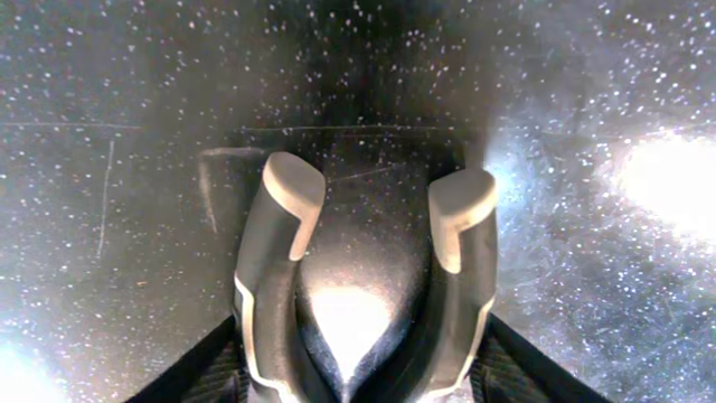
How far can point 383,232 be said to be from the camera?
8.3cm

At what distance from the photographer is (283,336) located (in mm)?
80

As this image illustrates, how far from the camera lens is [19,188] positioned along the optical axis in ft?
0.25

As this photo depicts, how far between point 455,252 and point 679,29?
5.8cm

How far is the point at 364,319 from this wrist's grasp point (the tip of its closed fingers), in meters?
0.006

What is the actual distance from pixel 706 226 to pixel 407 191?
7.3 cm

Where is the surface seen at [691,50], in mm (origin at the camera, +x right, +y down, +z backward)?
(65, -29, -68)

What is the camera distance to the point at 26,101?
0.07 m

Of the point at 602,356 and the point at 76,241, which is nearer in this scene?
the point at 76,241

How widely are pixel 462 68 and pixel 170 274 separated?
0.261 feet

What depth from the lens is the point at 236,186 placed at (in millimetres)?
77

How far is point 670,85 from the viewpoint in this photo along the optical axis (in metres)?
0.07

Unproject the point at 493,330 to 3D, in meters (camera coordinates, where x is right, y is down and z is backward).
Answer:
(0.031, 0.028, -0.078)

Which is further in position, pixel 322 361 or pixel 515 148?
pixel 322 361

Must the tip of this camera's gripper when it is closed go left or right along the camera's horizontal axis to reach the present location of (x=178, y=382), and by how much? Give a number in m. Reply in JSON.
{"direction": "left", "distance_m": 0.030}

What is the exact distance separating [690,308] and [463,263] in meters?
0.08

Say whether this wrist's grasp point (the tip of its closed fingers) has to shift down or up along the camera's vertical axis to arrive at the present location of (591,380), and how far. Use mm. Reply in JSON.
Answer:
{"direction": "down", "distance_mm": 18}

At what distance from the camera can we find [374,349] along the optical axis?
3.93 inches

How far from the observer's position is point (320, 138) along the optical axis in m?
0.07

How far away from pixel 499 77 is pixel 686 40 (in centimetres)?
3.5

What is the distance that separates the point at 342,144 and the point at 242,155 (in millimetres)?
21

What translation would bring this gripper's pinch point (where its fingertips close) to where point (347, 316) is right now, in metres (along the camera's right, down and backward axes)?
(-0.001, -0.006, 0.002)

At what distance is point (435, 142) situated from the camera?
7.4 cm

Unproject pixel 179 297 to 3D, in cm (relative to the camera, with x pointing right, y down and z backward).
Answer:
(-4.3, 2.4, -9.0)

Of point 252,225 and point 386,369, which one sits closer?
point 252,225
